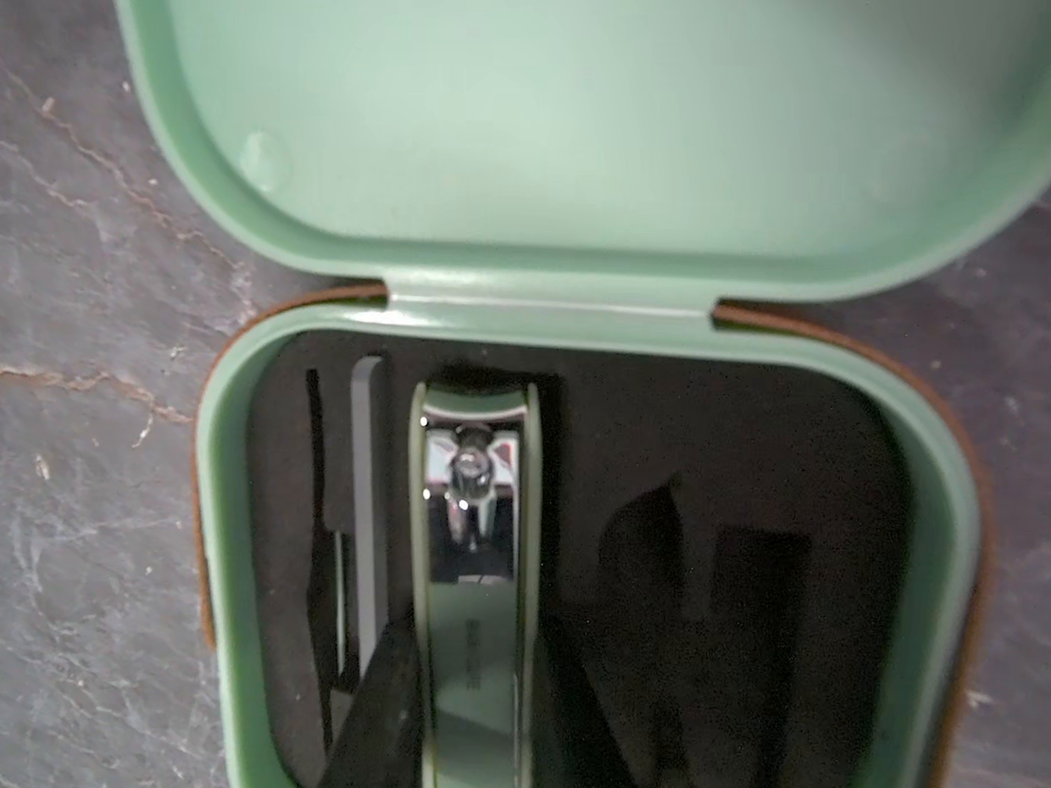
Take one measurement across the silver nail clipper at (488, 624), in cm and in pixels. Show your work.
Real span ≈ 1.7 cm
Edge pixels: (416, 624), (536, 624)
Apparent span = 536 − 416 = 120 px
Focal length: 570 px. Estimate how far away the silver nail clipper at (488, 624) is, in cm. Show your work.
Distance = focal length × real span / apparent span = 570 × 1.7 / 120 = 8.1 cm
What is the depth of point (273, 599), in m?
0.101
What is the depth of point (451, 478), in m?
0.078
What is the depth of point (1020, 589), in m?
0.087
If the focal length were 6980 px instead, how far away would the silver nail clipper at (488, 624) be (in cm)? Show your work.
Distance = focal length × real span / apparent span = 6980 × 1.7 / 120 = 98.9 cm
